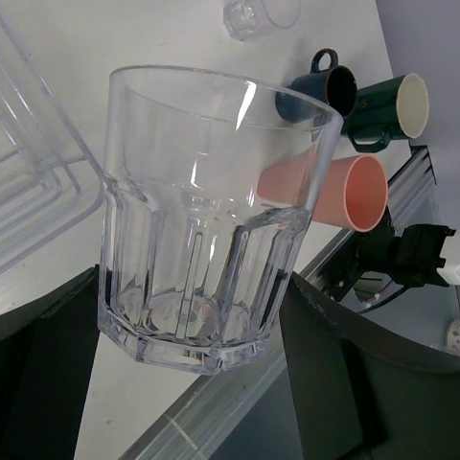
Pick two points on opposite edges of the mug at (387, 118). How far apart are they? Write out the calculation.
Real size: about 7.9 cm
Endpoints: (376, 85), (394, 139)
Size in pixels = sqrt((394 - 376)^2 + (139 - 85)^2) = 57 px
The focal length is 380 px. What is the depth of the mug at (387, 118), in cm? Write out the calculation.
Distance = focal length * real size / size in pixels = 380 * 7.9 / 57 = 52.7 cm
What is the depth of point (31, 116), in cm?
33.1
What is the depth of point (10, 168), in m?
0.32
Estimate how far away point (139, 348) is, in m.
0.12
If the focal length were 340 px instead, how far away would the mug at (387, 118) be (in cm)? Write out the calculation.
Distance = focal length * real size / size in pixels = 340 * 7.9 / 57 = 47.1 cm
